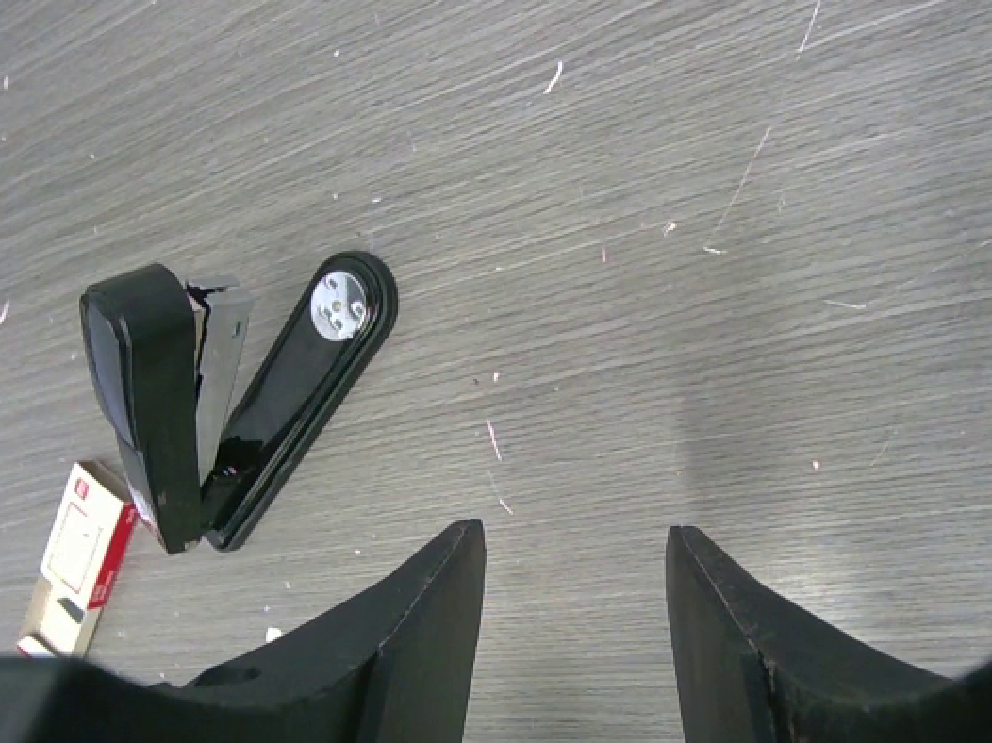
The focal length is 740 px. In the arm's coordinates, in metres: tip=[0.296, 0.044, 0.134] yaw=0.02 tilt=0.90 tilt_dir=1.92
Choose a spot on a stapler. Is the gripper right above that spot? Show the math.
Stapler: pixel (206, 466)
Spot straight below the gripper: (709, 489)
Error right in the image ≈ -0.199 m
Error up in the image ≈ 0.006 m
Image right, in the arm's axes = (cos(yaw), sin(yaw)) = (cos(0.02), sin(0.02)) = (1.000, 0.020)
Image up, in the arm's axes = (-sin(yaw), cos(yaw)) = (-0.020, 1.000)
Move = error right · image right + error up · image up = -0.199 · (1.000, 0.020) + 0.006 · (-0.020, 1.000) = (-0.199, 0.002) m
New position = tip + move = (0.296, 0.044) + (-0.199, 0.002) = (0.097, 0.046) m
Distance to move = √((-0.199)² + 0.002²) = 0.199 m
Lined up (within 0.02 m)? 0.199 ≥ 0.02, so no
